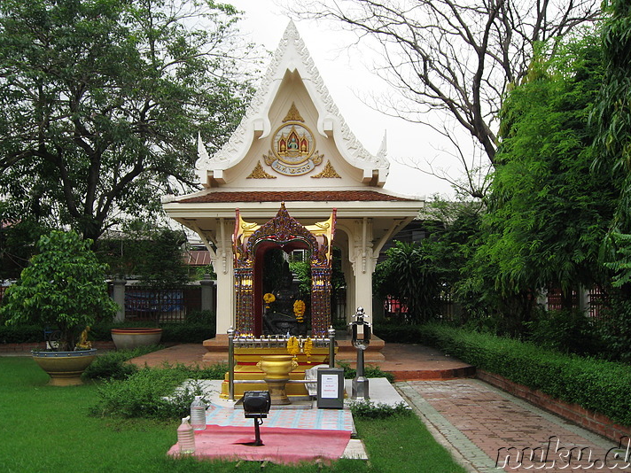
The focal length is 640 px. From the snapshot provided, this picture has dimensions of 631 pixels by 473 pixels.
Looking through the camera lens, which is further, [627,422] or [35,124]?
[35,124]

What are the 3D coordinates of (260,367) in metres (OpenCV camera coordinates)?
(-0.73, 1.71, 8.39)

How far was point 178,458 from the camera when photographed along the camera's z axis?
576 cm

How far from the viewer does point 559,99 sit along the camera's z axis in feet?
29.6

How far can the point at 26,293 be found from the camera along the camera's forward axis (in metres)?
9.93

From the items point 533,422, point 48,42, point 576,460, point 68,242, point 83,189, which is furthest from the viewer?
point 83,189

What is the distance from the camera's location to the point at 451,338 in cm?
1331

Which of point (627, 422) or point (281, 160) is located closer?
point (627, 422)

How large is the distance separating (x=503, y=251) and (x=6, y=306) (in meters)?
7.90

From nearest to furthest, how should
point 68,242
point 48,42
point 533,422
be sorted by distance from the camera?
point 533,422 → point 68,242 → point 48,42

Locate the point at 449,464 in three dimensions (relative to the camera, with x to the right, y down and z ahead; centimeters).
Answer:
(124, 210, 595)

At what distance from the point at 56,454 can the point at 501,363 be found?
6996 millimetres

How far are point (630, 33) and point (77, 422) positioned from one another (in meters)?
7.29

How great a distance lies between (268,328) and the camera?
1052cm

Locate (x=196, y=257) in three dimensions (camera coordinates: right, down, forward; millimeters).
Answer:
(-6611, 1155, 35487)

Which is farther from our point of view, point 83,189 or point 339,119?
point 83,189

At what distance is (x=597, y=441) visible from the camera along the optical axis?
7066mm

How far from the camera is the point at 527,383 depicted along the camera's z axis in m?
9.33

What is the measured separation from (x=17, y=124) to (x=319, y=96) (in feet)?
23.5

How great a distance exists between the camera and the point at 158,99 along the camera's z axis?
15.3 metres

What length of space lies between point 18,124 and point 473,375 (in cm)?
1116

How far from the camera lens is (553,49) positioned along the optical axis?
9.64 m

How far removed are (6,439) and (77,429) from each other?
751 mm
